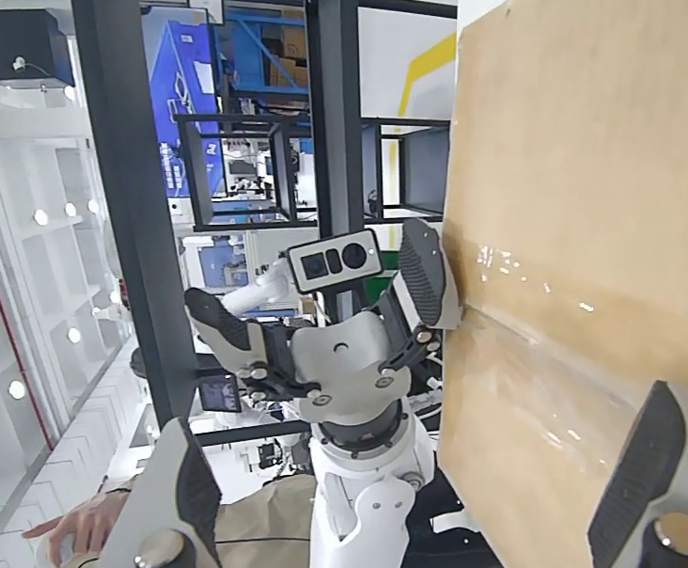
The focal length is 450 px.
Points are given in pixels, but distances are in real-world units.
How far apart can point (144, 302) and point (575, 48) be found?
0.687m

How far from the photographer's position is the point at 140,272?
0.711 metres

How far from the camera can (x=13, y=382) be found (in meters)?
4.717

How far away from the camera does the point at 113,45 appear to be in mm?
731

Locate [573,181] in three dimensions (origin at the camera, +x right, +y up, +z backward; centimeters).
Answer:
(7.2, 3.2, -14.1)

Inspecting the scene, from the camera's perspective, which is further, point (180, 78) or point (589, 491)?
point (180, 78)

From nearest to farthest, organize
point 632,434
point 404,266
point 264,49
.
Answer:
point 632,434 < point 404,266 < point 264,49

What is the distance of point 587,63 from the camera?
0.440ft

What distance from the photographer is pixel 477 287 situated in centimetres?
21.1

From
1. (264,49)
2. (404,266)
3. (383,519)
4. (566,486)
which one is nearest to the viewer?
(566,486)

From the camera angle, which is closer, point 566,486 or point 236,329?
point 566,486

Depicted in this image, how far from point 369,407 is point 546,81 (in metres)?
0.205

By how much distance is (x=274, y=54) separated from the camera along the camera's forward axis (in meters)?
3.508

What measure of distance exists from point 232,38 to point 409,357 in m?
3.727

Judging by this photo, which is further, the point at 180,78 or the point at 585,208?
the point at 180,78

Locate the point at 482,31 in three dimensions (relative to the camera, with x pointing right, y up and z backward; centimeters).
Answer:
(5.7, 10.4, -19.8)

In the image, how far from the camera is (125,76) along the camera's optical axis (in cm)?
76.8

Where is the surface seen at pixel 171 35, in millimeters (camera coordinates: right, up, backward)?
(-1135, 1621, -3491)

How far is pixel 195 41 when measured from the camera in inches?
138.20

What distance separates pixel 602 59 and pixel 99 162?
2.276 ft

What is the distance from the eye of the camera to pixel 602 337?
127 millimetres

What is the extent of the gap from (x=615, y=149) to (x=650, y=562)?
0.108 m
